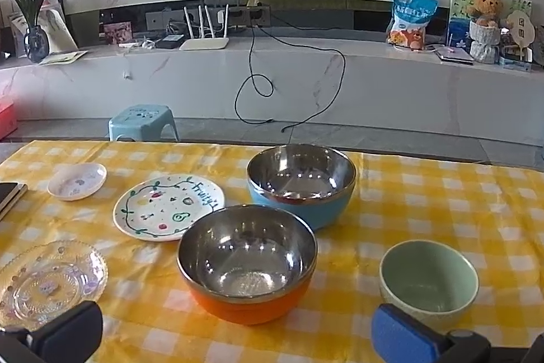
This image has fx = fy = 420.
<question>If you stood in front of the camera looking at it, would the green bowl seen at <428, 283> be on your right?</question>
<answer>no</answer>
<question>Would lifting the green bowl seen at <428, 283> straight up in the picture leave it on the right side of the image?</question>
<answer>yes</answer>
